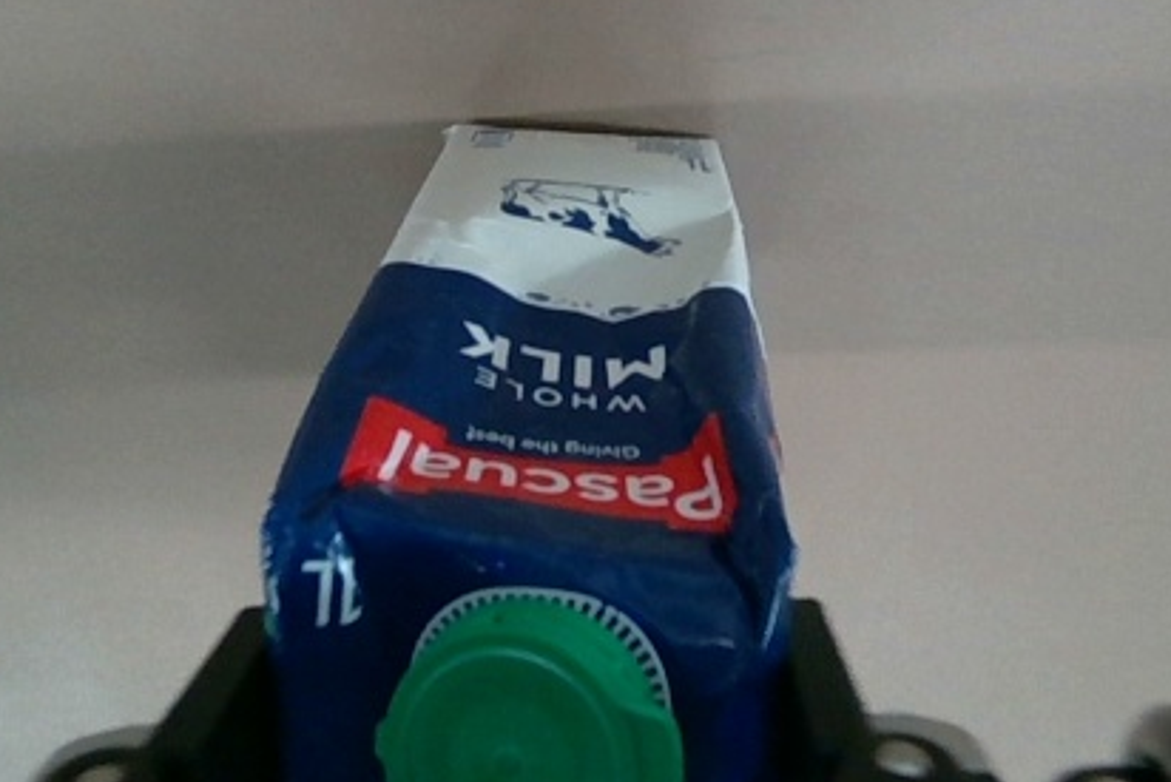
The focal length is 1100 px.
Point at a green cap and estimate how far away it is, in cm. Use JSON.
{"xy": [530, 749], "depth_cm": 12.1}
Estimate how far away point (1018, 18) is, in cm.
28.2
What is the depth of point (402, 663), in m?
0.129
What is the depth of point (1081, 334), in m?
0.326
